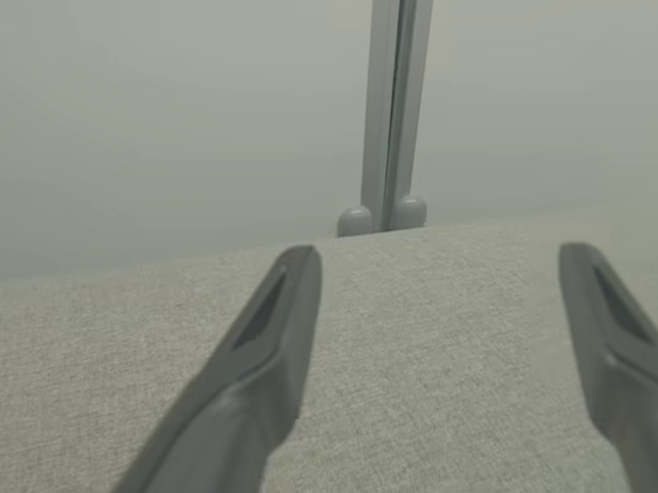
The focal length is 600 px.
> For this image, determine the depth of the surface at (106, 374). Roughly is fine.
247mm
> What's the distance from my viewpoint to the surface at (618, 16)? Roughly is fine.
650mm
> Is it more than 300mm from the camera to the surface at (263, 178)? True or false?
true
> Determine whether the surface at (267, 303) is positioned farther from the camera than the surface at (159, 139). True or false?
false
> How far does the surface at (554, 491) lie from the point of view of this shot? Roughly is fine.
187mm
